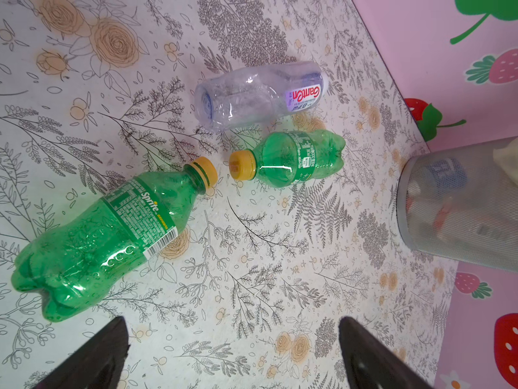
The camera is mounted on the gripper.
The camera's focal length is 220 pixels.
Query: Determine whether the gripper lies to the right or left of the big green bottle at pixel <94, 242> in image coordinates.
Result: Right.
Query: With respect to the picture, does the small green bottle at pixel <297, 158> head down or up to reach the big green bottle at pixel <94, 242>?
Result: Down.
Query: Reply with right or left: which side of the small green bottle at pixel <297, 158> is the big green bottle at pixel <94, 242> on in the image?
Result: Left.
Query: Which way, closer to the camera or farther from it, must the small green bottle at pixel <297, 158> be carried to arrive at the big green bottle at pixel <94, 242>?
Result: Closer.
